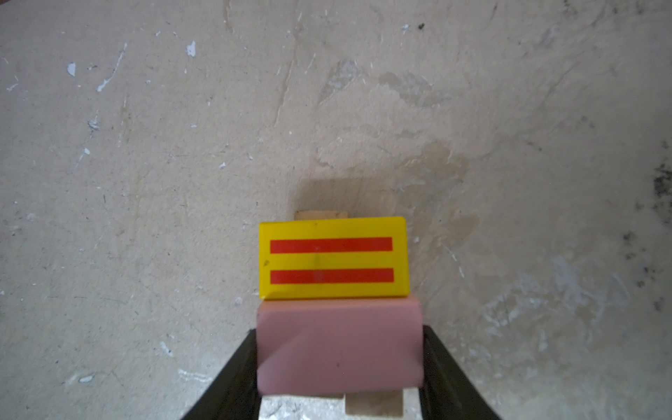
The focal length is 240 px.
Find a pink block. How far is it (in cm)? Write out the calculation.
Location: (334, 346)
Opposite edges: (257, 349), (422, 343)
Apparent size = sqrt((422 - 257)^2 + (349 - 343)^2) = 165 px
Real size: about 5.3 cm
Depth = focal length * real size / apparent size = 240 * 5.3 / 165 = 7.7 cm
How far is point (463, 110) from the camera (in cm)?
12.3
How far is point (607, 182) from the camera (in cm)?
11.6
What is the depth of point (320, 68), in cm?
12.9
